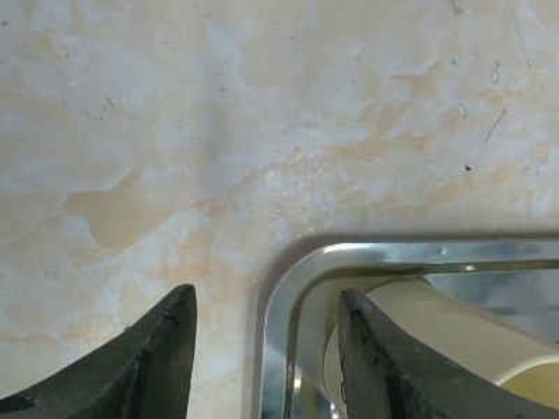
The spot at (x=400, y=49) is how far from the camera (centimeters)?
24.9
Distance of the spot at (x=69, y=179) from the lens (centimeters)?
21.1
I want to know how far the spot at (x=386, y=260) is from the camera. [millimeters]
255
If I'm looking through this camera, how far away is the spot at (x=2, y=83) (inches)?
7.8
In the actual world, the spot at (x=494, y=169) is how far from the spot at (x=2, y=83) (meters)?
0.226
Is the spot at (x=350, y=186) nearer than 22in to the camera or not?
yes
